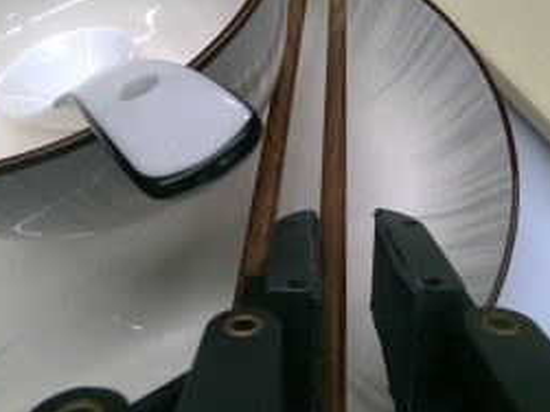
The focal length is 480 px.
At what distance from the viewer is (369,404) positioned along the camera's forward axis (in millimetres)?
87

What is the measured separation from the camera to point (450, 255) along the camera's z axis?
120mm

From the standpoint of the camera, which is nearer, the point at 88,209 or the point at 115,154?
the point at 115,154

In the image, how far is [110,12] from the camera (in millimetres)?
154

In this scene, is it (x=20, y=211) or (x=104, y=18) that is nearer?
(x=20, y=211)

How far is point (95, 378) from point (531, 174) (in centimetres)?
14.2

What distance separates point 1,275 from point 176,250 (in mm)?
53

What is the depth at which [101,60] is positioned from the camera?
14.7 centimetres

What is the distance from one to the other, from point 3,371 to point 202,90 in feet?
0.357

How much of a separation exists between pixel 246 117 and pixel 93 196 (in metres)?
0.045

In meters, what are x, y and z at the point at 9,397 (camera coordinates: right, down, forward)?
(-0.069, 0.050, 0.125)

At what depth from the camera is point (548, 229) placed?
137 millimetres

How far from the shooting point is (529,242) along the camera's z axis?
0.136 metres

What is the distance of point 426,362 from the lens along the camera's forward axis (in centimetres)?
7.4

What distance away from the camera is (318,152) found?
152mm

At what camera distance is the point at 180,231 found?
14.6 cm

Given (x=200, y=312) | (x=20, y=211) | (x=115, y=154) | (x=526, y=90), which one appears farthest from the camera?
(x=526, y=90)

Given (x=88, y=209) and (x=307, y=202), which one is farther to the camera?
(x=307, y=202)

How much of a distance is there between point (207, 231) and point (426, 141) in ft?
0.236

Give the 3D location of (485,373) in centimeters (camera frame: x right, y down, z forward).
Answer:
(2.7, 2.2, 5.9)

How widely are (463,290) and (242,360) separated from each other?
0.118ft

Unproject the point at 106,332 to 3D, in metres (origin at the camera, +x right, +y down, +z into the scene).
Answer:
(-0.047, 0.036, 0.134)

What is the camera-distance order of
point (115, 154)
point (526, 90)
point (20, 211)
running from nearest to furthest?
1. point (115, 154)
2. point (20, 211)
3. point (526, 90)
